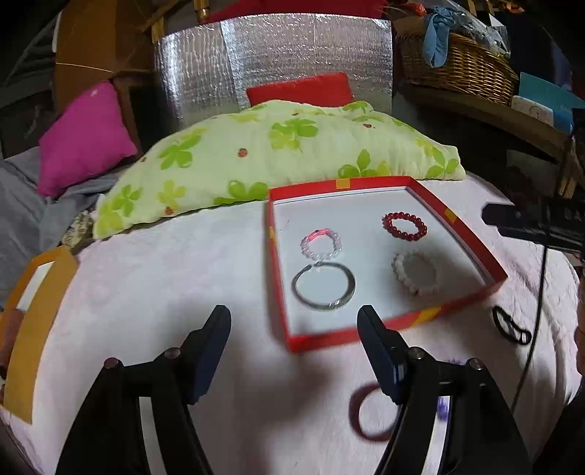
> The spot at x=181, y=351 and the green leaf-print pillow at x=278, y=153: how much farther off is the second one? (in inches)
11.8
> The spot at x=198, y=363 and the red-rimmed white tray at x=471, y=240: how much farther off is the second one? (in inches)
6.6
> The spot at x=291, y=374 and the spot at x=185, y=272: how much farther off is the second one? (in inches)
4.0
> The spot at x=374, y=272 and the spot at x=279, y=222: how much farther off is the second one? (in inches)
3.5
